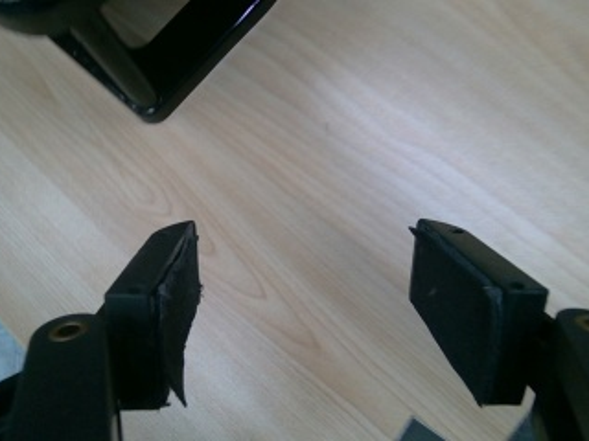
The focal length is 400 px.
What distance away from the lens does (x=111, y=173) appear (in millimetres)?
246

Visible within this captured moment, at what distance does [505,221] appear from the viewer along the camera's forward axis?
0.752 ft

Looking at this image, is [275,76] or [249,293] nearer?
[249,293]

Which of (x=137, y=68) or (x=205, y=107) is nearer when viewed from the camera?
(x=137, y=68)

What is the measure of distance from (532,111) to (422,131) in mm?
65

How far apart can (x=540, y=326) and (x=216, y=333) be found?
182 mm

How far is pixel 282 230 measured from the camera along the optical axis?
0.234m

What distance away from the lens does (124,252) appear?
23.5 cm

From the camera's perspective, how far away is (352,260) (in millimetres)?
229

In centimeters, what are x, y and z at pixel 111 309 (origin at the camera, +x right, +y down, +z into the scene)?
(-3.1, 1.5, 6.6)

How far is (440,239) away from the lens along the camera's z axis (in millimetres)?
90

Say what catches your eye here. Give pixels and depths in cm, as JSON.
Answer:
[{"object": "rack", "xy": [161, 63], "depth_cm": 24.7}]

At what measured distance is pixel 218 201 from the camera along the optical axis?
239 millimetres

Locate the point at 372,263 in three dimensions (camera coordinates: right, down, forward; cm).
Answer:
(4.4, 2.4, 22.8)

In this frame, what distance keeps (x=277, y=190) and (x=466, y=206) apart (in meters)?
0.109

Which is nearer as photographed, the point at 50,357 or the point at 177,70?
the point at 50,357

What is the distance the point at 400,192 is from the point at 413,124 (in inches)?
1.69

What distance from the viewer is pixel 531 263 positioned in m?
0.224
